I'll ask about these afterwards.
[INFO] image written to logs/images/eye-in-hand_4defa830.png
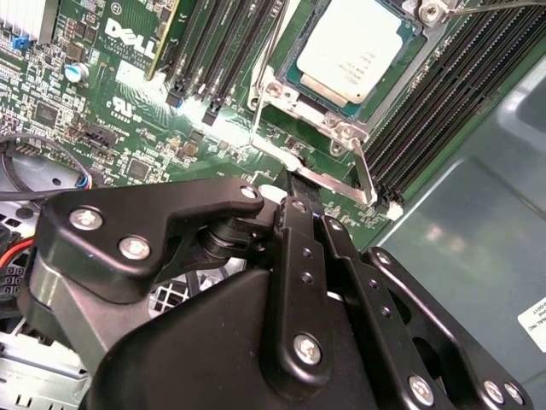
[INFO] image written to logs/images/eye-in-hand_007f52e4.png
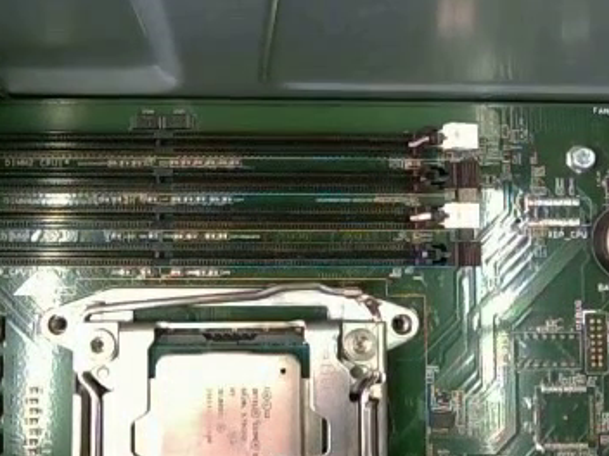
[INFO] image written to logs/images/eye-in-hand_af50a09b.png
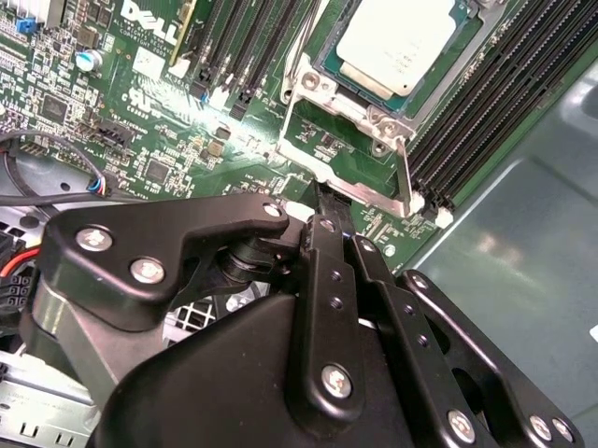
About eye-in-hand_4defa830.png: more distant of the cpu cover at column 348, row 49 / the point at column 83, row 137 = The point at column 83, row 137
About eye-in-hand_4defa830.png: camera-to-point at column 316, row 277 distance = 88 mm
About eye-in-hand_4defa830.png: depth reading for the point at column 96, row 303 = 67 mm
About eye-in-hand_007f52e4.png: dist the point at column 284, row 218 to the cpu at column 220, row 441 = 61 mm
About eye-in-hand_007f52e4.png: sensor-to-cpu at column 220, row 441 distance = 179 mm
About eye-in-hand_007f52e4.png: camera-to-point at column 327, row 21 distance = 137 mm
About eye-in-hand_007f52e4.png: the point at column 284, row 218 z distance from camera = 189 mm
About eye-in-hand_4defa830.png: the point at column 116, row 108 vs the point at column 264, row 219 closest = The point at column 264, row 219
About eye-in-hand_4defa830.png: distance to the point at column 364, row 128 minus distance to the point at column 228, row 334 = 129 mm
